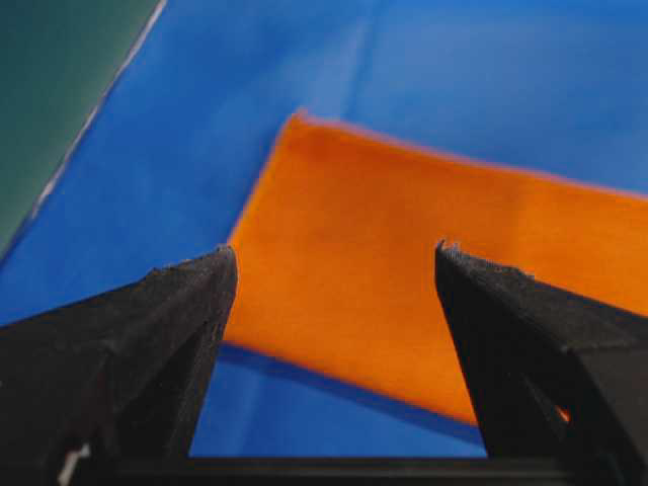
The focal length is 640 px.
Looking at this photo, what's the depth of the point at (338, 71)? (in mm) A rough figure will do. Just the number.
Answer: 416
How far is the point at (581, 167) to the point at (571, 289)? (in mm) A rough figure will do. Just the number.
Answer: 79
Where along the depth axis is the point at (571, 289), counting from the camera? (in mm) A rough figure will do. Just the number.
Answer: 314
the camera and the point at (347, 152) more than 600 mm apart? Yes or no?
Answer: No.
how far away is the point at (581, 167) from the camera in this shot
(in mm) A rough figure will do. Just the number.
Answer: 355
